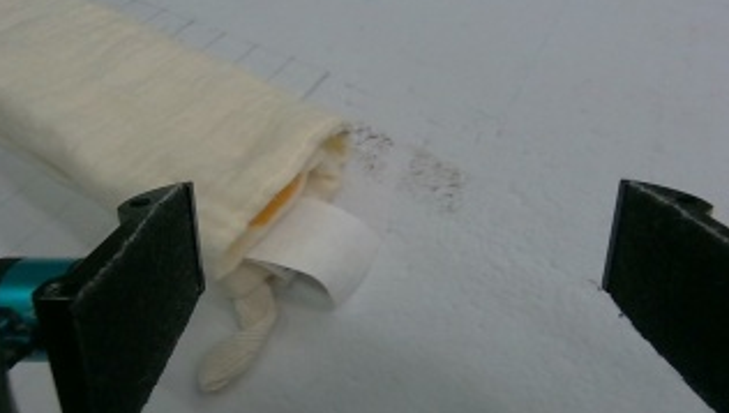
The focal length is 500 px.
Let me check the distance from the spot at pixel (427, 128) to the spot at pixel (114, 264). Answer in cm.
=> Around 15.0 centimetres
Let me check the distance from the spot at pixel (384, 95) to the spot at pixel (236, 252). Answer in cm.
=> Around 9.9 centimetres
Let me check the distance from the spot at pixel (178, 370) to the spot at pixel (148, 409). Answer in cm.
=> Around 1.2 centimetres
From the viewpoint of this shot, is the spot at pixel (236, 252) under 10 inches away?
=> Yep
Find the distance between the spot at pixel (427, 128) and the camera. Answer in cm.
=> Around 20.0 centimetres
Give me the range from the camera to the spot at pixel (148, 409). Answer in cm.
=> Around 13.2 centimetres
